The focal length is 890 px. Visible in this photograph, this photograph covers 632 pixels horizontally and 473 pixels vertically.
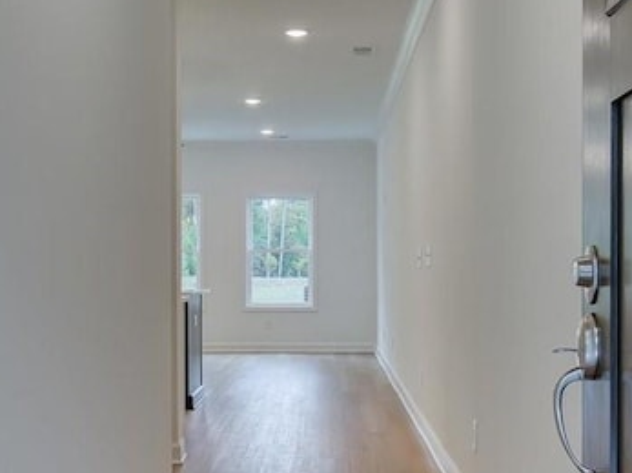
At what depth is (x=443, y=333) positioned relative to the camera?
15.1 ft

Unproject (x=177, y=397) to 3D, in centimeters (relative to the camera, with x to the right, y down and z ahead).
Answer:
(-73, 85, 464)

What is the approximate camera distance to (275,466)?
4617 mm

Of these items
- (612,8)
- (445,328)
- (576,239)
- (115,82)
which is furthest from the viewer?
(445,328)

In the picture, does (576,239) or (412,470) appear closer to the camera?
(576,239)

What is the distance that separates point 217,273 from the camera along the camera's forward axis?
1133cm

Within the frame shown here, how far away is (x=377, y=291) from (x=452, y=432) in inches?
262

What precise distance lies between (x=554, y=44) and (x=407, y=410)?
14.7 feet

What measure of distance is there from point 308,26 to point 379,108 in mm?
3137

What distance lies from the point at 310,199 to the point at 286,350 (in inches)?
76.7

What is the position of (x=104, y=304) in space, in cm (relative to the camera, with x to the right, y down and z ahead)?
(-58, 19, 245)

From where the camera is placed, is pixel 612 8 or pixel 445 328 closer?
pixel 612 8

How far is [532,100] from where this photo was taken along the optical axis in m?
2.56

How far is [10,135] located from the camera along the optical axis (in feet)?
5.68

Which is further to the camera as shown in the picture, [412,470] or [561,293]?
[412,470]

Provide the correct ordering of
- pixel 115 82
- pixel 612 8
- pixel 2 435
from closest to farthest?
pixel 612 8, pixel 2 435, pixel 115 82

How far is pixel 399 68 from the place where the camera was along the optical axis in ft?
22.7

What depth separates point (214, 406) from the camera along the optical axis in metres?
6.66

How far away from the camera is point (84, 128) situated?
2.26 metres

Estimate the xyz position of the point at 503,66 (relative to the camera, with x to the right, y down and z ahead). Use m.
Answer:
(0.63, -0.57, 3.00)

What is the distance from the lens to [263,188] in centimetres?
1140

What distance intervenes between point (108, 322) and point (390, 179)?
6.09 metres

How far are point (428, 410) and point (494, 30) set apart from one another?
2718 mm
